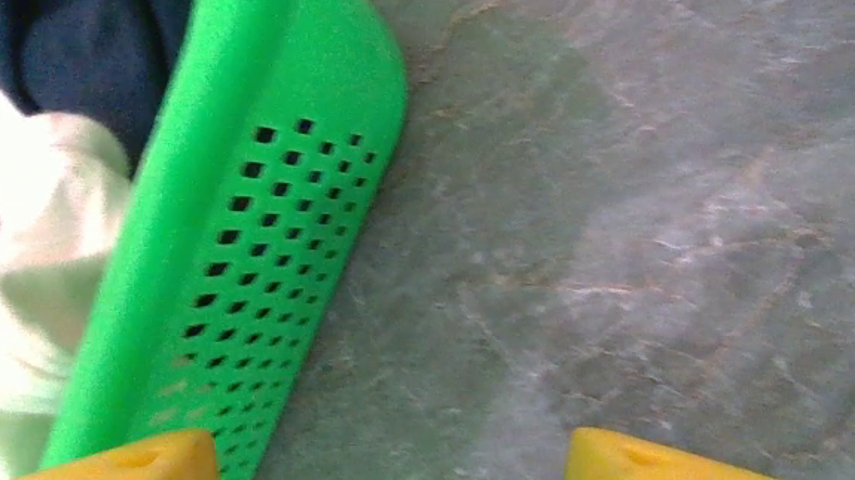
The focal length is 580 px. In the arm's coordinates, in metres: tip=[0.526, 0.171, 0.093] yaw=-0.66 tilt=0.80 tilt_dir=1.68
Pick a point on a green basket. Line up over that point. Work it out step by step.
Green basket: at (274, 140)
Spot straight below the gripper: (546, 392)
Error right in the image ≈ -0.031 m
Error up in the image ≈ 0.056 m
Image right, in the arm's axes = (cos(yaw), sin(yaw)) = (cos(-0.66), sin(-0.66)) = (0.790, -0.613)
Image up, in the arm's axes = (-sin(yaw), cos(yaw)) = (0.613, 0.790)
Move = error right × image right + error up × image up = -0.031 × (0.790, -0.613) + 0.056 × (0.613, 0.790) = (0.010, 0.063) m
Goal = tip + move = (0.526, 0.171) + (0.010, 0.063) = (0.536, 0.234) m
Length of the move = √(0.010² + 0.063²) = 0.064 m
Lined up before moving (within 0.02 m)? 0.064 ≥ 0.02, so no
